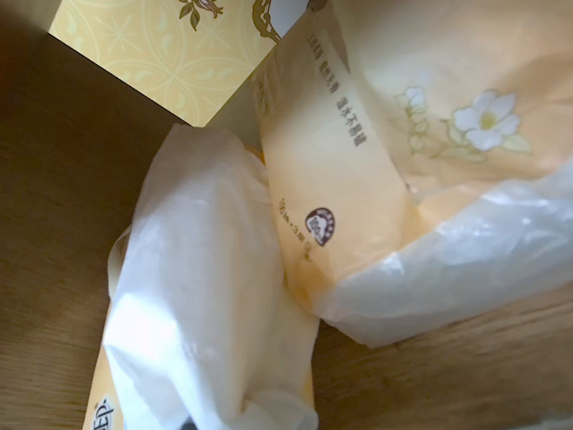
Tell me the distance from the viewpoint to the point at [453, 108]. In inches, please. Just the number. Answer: 3.9
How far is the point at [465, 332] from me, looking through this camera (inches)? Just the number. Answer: 5.0
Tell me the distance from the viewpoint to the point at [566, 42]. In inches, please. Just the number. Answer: 3.5
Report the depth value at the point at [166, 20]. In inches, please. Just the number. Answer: 18.3
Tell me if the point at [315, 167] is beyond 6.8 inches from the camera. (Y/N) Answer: N.
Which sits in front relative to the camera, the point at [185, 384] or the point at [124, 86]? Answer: point at [185, 384]
